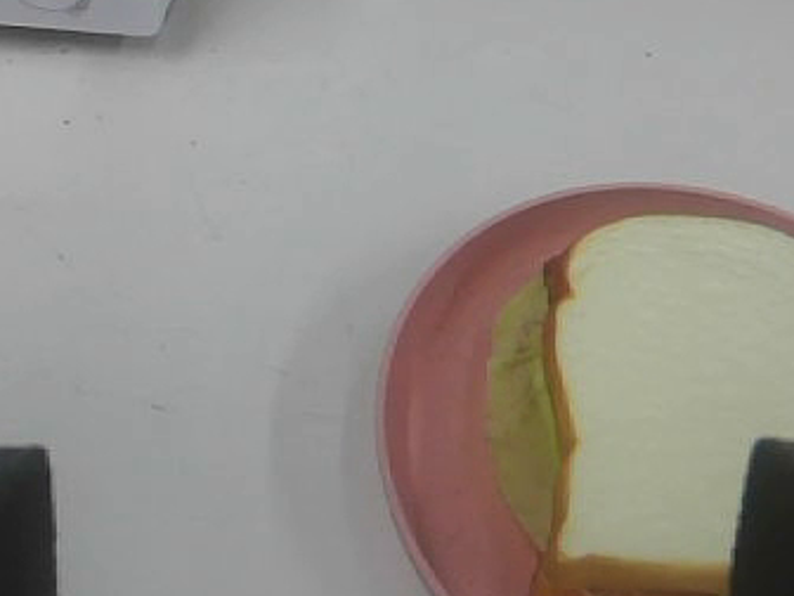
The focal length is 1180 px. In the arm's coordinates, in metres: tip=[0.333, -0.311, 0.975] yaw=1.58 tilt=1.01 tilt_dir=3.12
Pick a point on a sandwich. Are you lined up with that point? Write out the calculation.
Sandwich: at (703, 400)
Where the gripper would land, going straight down: below the picture
Offset right in the picture: about 0.106 m
Offset up in the picture: about 0.123 m
Picture right, in the arm's axes = (cos(yaw), sin(yaw)) = (cos(1.58), sin(1.58)) = (-0.009, 1.000)
Picture up, in the arm's axes = (-sin(yaw), cos(yaw)) = (-1.000, -0.009)
Move = offset right * picture right + offset up * picture up = 0.106 * (-0.009, 1.000) + 0.123 * (-1.000, -0.009) = (-0.124, 0.105) m
Goal = tip + move = (0.333, -0.311) + (-0.124, 0.105) = (0.209, -0.206) m
Length of the move = sqrt((-0.124)^2 + 0.105^2) = 0.162 m
Lined up (within 0.02 m)? 0.162 >= 0.02, so no
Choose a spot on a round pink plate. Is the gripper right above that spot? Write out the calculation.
Round pink plate: at (431, 410)
Where the gripper would land, going straight down: below the picture
Offset right in the picture: about 0.028 m
Offset up in the picture: about 0.144 m
Picture right, in the arm's axes = (cos(yaw), sin(yaw)) = (cos(1.58), sin(1.58)) = (-0.009, 1.000)
Picture up, in the arm's axes = (-sin(yaw), cos(yaw)) = (-1.000, -0.009)
Move = offset right * picture right + offset up * picture up = 0.028 * (-0.009, 1.000) + 0.144 * (-1.000, -0.009) = (-0.144, 0.027) m
Goal = tip + move = (0.333, -0.311) + (-0.144, 0.027) = (0.189, -0.284) m
Length of the move = sqrt((-0.144)^2 + 0.027^2) = 0.147 m
Lined up (within 0.02 m)? 0.147 >= 0.02, so no
